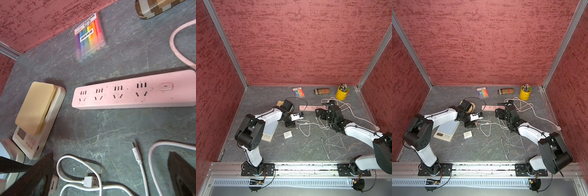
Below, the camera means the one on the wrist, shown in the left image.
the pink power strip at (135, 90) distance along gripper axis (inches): 4.7
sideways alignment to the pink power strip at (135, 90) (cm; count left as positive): -4.1
